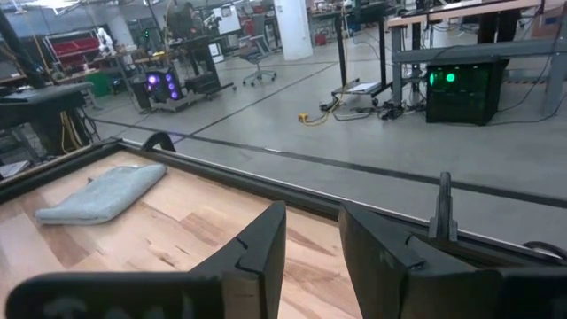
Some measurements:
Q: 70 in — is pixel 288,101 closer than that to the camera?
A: no
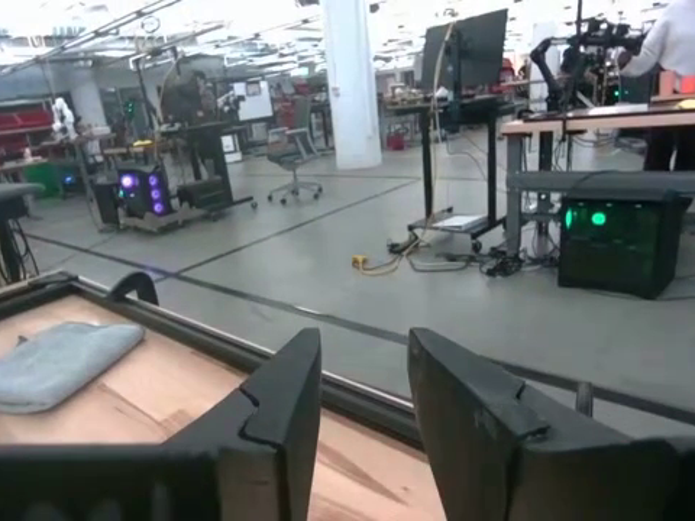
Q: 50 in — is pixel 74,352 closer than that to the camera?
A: yes
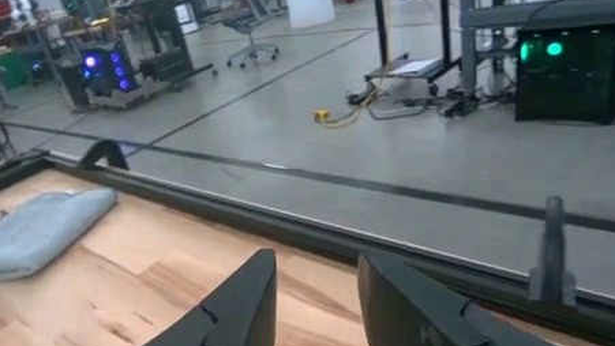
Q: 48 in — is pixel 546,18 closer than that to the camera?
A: no
